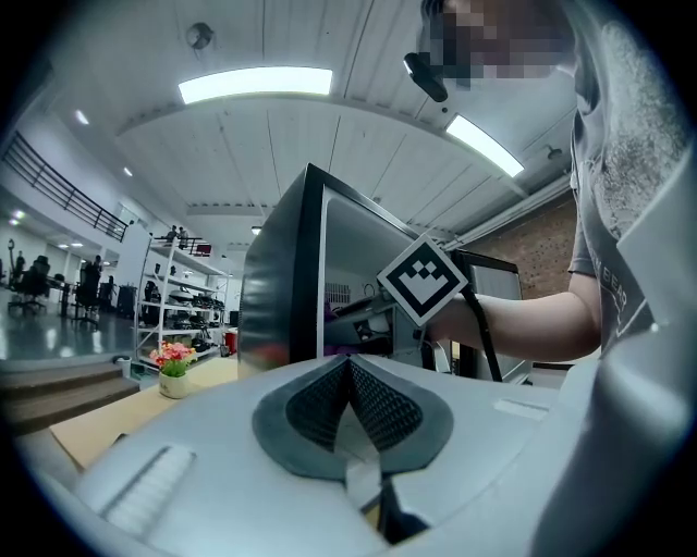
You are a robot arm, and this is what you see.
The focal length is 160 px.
> Work out how far the spot at (437, 386) is from the camera's viewpoint. Report lengths in cm. A rough figure will do. Say it as you would aloud.
six centimetres
> what depth is the spot at (419, 227) at
Report lengths in cm. A rough figure will do. Say it as you would aloud.
three hundred thirty-three centimetres
> The spot at (501, 276) from the spot at (437, 386), distance in cm? A rough figure will do. Say it as you would aloud.
fifty-nine centimetres
